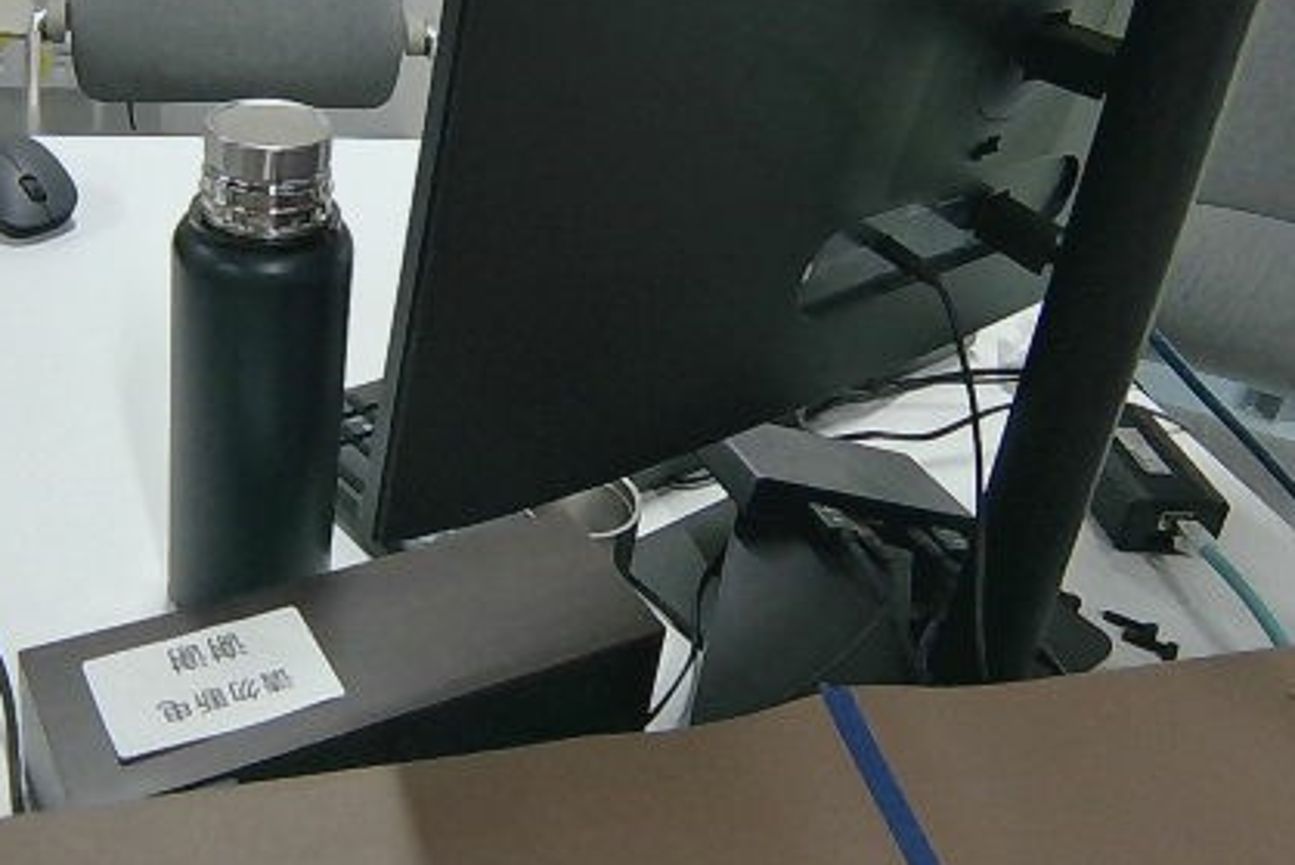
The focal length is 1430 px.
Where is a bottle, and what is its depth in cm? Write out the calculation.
Pixel: (261, 240)
Endpoints: (172, 350), (342, 359)
Span in the image = sqrt((342 - 172)**2 + (359 - 350)**2) = 170 px
True span ~ 6.5 cm
Depth = focal length * true span / span in the image = 1430 * 6.5 / 170 = 54.7 cm
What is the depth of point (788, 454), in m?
0.68
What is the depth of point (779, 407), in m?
0.58
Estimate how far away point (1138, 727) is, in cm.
49.2
